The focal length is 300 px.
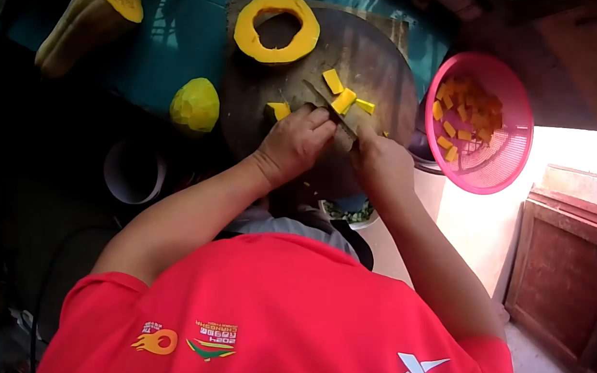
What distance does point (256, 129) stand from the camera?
1.587 feet

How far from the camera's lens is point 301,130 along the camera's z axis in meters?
0.390

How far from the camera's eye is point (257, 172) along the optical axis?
0.397 m

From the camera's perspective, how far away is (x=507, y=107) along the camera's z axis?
61.4 centimetres

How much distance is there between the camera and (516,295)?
1.348 m

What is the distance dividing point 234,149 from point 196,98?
110 mm

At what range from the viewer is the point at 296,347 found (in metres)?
0.179

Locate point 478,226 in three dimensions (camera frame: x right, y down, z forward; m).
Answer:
(1.079, 0.233, 1.528)

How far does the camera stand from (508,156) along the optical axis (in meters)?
0.599

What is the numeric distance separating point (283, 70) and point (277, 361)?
429 mm

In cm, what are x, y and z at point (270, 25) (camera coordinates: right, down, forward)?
(-5.1, -27.8, 45.5)

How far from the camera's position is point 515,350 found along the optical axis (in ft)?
3.969

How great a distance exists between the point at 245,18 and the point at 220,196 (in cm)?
29.0

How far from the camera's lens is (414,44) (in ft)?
1.645

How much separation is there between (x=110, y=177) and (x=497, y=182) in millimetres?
1223

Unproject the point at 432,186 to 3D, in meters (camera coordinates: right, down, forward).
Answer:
(0.605, -0.004, 1.243)
